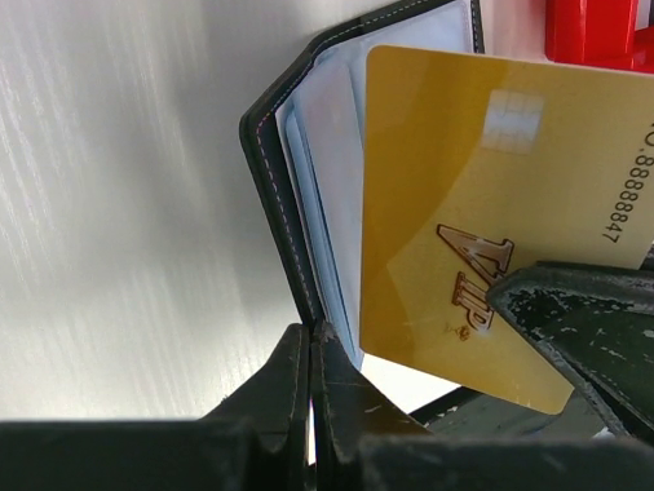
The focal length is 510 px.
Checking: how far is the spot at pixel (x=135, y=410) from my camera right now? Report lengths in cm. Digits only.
18.1
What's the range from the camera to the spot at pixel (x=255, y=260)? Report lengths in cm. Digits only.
19.1
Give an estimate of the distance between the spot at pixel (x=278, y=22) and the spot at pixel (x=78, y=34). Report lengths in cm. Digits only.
6.3
